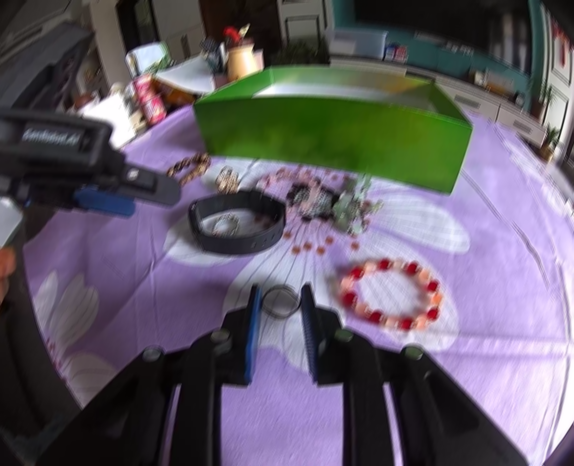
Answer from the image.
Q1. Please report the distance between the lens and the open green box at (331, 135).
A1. Roughly 18.7 cm

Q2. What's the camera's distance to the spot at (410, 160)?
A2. Roughly 17.4 cm

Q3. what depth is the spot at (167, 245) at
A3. Roughly 17.1 cm

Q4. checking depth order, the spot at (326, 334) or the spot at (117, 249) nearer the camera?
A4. The spot at (326, 334)

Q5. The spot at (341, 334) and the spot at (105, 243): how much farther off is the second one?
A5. Roughly 10.2 cm

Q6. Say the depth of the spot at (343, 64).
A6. Roughly 139.8 cm

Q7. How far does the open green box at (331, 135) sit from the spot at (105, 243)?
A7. Roughly 24.2 cm

